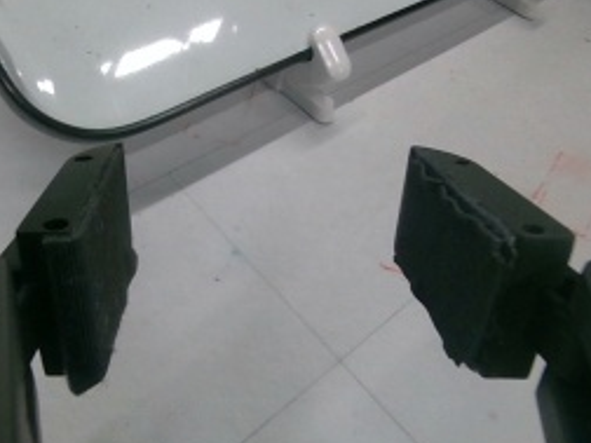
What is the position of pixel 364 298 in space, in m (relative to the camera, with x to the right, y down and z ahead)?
(0.023, 0.026, 0.176)

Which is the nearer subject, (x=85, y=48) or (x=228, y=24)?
(x=85, y=48)

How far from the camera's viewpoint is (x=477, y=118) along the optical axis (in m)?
0.250

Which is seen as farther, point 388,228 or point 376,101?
point 376,101

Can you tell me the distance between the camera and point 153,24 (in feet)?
0.542

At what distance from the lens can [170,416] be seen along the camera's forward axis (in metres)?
0.138

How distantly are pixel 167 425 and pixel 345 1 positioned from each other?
0.577 ft

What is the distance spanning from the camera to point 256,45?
0.189 m

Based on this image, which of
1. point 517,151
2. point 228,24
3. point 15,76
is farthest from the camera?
point 517,151

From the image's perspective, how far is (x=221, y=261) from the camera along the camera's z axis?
0.173 m

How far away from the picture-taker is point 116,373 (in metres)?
0.142

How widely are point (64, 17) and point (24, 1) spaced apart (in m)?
0.012

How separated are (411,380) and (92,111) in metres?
0.130

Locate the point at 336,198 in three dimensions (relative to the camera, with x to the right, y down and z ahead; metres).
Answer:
(0.015, -0.009, 0.202)

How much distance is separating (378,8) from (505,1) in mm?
133

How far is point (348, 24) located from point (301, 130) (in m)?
0.047

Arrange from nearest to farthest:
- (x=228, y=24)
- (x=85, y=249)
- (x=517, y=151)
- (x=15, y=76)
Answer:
(x=85, y=249) < (x=15, y=76) < (x=228, y=24) < (x=517, y=151)

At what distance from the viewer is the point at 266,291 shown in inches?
6.66

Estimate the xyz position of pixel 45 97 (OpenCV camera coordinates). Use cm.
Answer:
(-7.4, -3.7, 14.4)

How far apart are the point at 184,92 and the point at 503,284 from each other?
124 millimetres

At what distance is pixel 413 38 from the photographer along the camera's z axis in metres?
0.282

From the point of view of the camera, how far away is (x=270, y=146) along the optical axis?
0.212 m

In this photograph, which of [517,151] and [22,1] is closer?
[22,1]
